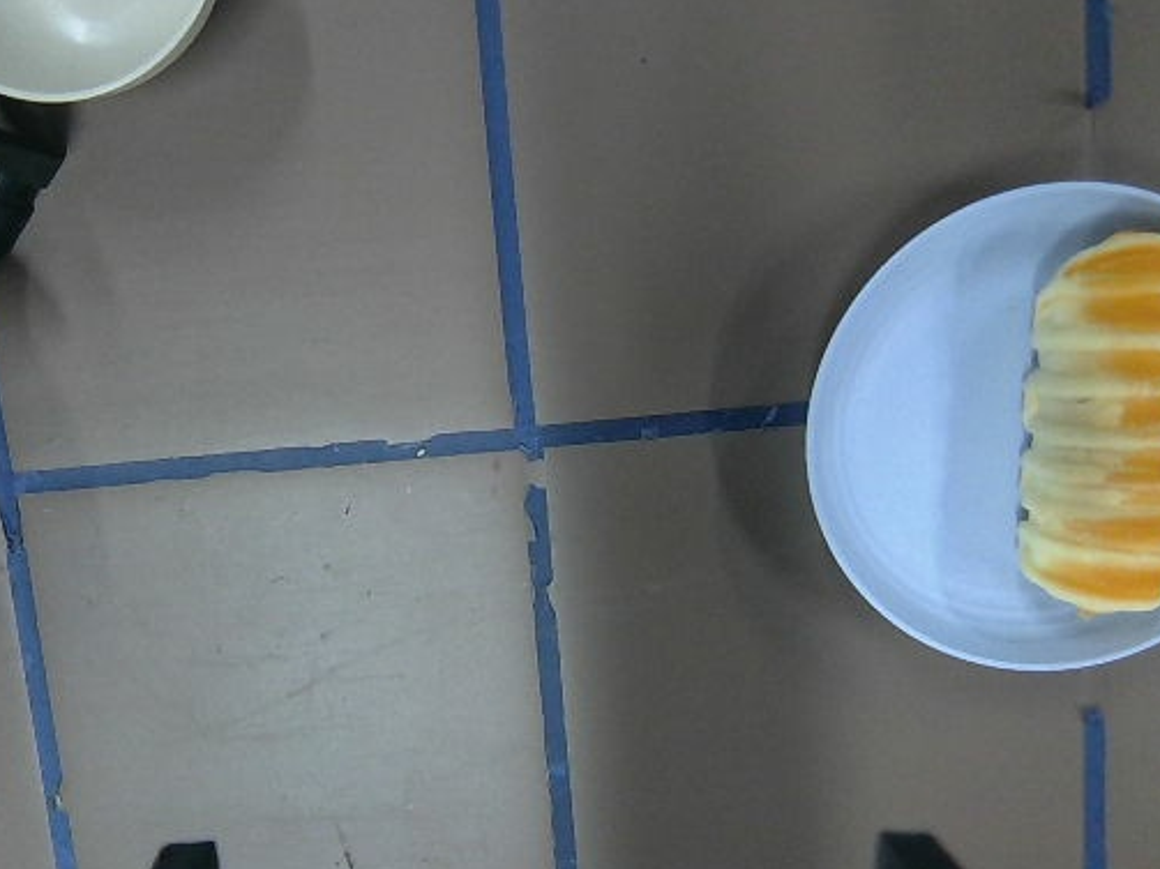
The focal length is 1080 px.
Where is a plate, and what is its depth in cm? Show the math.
Position in the image: (928, 358)
Endpoints: (997, 194), (997, 665)
Size in the image = 665 − 194 = 471 px
Actual size ≈ 20.0 cm
Distance = focal length × actual size ÷ size in the image = 1080 × 20.0 ÷ 471 = 45.9 cm
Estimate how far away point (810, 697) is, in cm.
49.9
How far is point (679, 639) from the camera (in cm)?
49.7
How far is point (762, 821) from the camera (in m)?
0.512
